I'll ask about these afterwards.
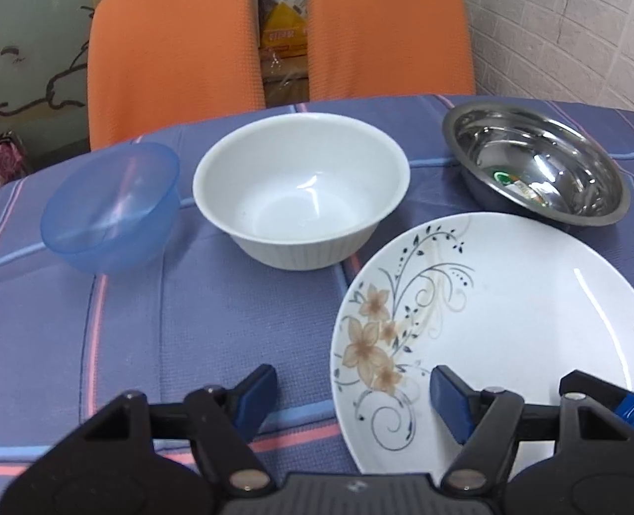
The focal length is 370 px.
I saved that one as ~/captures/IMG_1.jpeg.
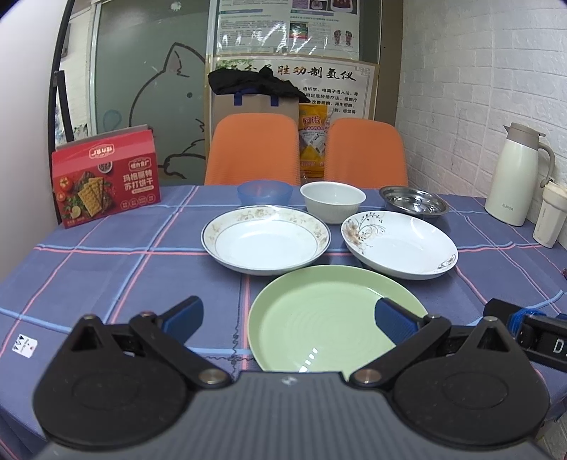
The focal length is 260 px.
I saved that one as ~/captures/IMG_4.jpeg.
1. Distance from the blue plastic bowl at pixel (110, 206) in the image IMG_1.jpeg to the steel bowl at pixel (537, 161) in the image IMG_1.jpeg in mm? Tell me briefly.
About 328mm.
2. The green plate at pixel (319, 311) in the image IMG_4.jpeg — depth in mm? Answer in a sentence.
It's 267mm away.
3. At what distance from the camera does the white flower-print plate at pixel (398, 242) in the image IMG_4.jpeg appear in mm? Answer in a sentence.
I'd estimate 400mm.
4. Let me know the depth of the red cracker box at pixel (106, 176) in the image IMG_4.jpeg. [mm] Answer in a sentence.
It's 407mm away.
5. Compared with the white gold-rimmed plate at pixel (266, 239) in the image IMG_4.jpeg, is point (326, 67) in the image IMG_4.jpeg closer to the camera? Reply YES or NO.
NO
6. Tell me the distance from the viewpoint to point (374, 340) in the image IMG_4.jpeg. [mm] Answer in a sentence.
That's 235mm.
